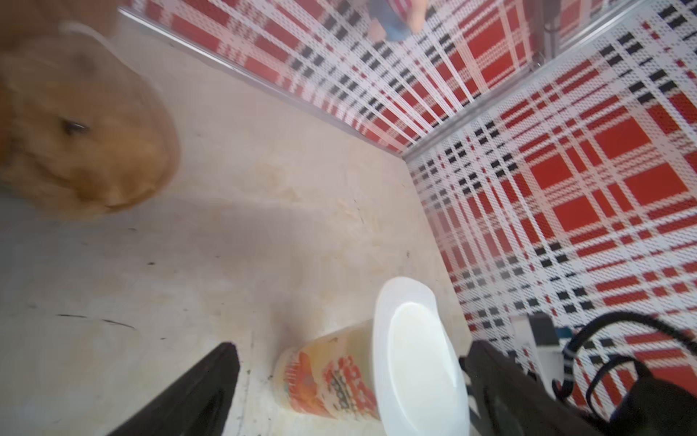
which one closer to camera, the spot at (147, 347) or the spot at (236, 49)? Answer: The spot at (147, 347)
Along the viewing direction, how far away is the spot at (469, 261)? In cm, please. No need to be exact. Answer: 77 centimetres
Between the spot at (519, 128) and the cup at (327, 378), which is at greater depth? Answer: The spot at (519, 128)
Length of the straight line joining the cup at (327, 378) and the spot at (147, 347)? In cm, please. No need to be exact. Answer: 15 centimetres
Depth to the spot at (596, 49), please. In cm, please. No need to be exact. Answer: 62 centimetres
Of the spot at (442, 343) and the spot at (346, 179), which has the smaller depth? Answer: The spot at (442, 343)
